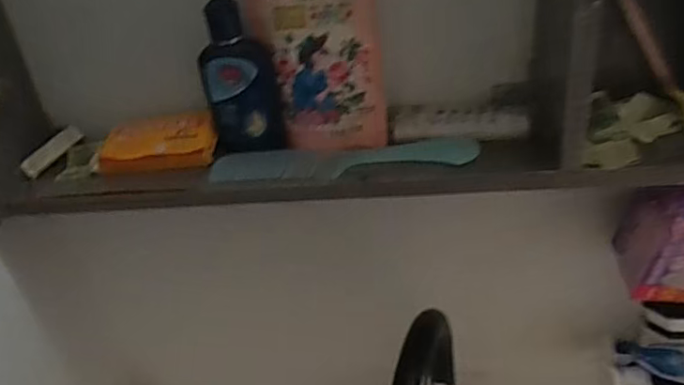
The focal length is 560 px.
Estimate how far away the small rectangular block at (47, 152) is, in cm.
52.3
